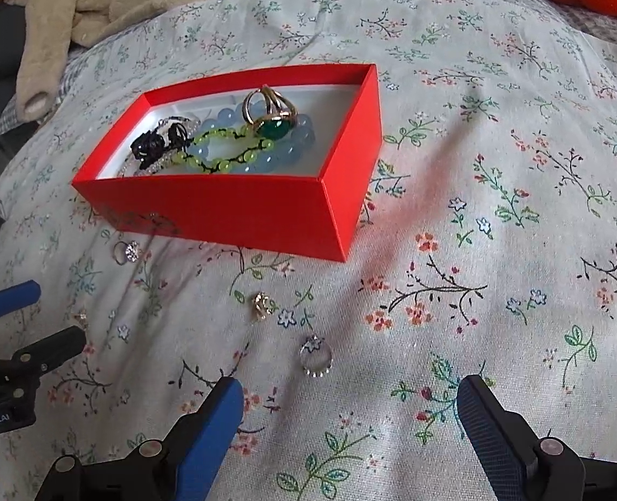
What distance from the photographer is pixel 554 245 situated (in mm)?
142

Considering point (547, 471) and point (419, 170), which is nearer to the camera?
point (547, 471)

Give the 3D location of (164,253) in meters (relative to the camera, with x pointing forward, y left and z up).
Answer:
(0.194, 0.090, 0.000)

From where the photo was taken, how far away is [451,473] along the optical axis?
0.331 feet

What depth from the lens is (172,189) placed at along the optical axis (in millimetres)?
145

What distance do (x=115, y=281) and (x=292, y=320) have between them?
13.1 centimetres

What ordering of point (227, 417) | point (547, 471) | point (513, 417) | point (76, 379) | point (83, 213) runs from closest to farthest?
point (547, 471)
point (513, 417)
point (227, 417)
point (76, 379)
point (83, 213)

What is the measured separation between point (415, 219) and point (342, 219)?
0.04 m

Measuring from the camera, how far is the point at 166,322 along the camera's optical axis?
0.532 feet

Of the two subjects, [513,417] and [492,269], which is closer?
[513,417]

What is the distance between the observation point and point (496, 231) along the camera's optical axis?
0.15 metres

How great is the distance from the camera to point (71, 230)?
23.0cm

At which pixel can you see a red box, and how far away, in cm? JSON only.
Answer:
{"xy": [242, 207], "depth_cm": 14.4}

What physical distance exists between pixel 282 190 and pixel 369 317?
66 mm

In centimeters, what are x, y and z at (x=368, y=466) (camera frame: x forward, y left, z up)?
(10.9, -2.2, -8.5)

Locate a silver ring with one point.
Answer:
(316, 357)

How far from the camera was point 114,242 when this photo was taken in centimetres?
21.3

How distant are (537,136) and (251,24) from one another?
374 mm

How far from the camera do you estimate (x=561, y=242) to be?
0.14 m
